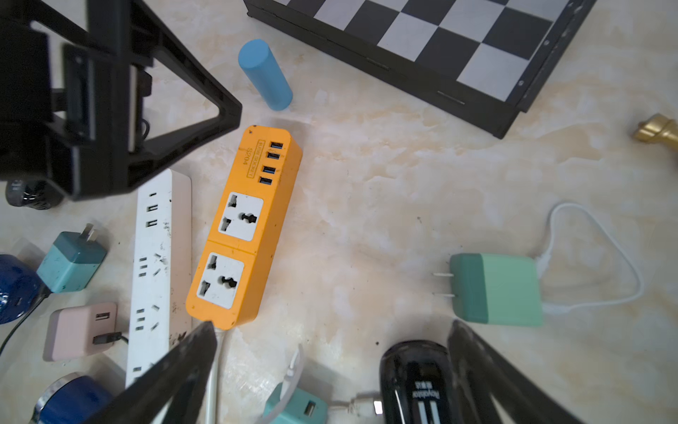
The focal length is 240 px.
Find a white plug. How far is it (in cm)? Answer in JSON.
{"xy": [367, 405], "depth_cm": 17.5}
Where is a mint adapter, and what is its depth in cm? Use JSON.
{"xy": [495, 289], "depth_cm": 15.3}
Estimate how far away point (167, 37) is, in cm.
8.7
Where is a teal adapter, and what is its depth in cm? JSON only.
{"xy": [296, 405], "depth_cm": 16.2}
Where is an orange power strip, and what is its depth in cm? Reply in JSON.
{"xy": [246, 227], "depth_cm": 19.4}
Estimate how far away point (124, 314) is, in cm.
23.5
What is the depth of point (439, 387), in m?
0.142
